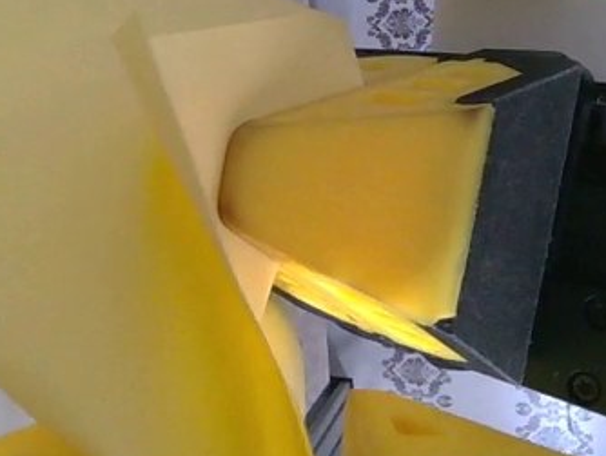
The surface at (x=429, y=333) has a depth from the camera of 5 inches.
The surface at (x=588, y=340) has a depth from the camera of 6 inches.
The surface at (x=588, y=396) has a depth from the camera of 6 inches.
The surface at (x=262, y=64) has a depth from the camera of 4 inches.
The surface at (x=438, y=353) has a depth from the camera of 5 inches.
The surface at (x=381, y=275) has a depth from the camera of 4 inches.
